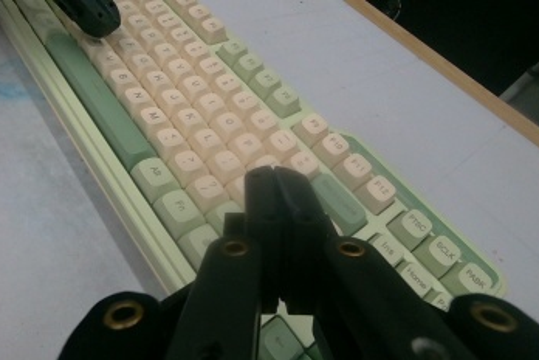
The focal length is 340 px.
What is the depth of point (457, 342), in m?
0.050
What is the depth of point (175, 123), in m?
0.200
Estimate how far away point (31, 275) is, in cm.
15.5
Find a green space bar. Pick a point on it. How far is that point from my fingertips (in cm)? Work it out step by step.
Where the fingertips would meet: pixel (272, 205), depth ≈ 11.2 cm
Green space bar: pixel (121, 134), depth ≈ 18.2 cm
Forward = object depth - fingertip depth = 18.2 - 11.2 = 7.0 cm
Right of the fingertips ≈ -7.6 cm
Down from the fingertips ≈ -3.5 cm
Total distance = √(forward² + right² + down²) = √(7.0² + (-7.6)² + (-3.5)²) = 10.9 cm
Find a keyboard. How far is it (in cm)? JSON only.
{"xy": [181, 114], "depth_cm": 20.0}
